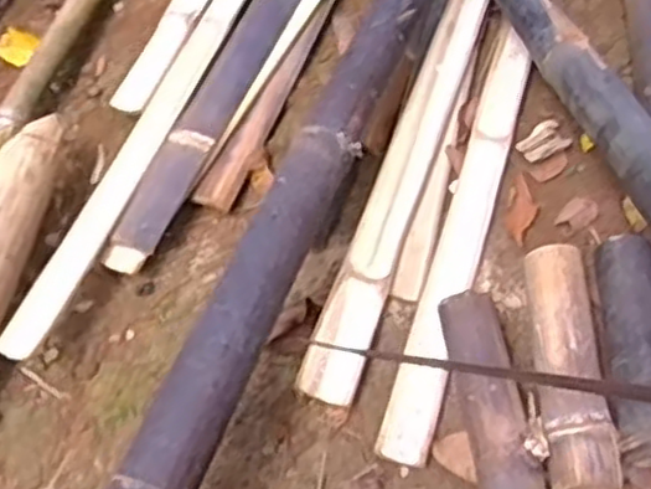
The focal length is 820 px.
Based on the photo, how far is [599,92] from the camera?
84.0 centimetres

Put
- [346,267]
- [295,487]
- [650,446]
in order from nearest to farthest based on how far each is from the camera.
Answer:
[650,446], [295,487], [346,267]

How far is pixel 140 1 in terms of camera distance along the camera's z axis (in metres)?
1.142

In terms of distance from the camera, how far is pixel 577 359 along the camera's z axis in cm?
77.4

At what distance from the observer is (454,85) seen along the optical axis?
102.6 cm

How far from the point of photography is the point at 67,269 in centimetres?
89.2

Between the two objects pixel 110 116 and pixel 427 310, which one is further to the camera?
pixel 110 116

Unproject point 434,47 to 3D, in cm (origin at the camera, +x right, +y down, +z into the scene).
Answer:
(14.2, -25.8, 105.6)

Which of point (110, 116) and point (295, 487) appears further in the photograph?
point (110, 116)

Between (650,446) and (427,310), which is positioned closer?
(650,446)

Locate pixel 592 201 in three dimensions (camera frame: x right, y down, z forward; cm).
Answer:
(30.8, -4.9, 91.8)

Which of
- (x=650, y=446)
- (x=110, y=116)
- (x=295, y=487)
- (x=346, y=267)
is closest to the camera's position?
(x=650, y=446)

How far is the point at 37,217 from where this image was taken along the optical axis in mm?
918

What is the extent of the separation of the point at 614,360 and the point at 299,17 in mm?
587

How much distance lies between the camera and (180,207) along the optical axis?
939 millimetres

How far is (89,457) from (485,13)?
0.708 m

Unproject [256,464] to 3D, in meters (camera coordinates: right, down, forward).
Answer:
(-0.059, 0.202, 0.814)

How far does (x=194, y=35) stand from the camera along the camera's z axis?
1.064 meters

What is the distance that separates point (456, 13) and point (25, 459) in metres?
0.711

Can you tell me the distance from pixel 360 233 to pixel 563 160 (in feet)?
0.871

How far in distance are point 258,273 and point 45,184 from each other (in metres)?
0.298

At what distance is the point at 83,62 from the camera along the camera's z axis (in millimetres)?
1101

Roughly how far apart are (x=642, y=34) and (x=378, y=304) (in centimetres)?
52.2
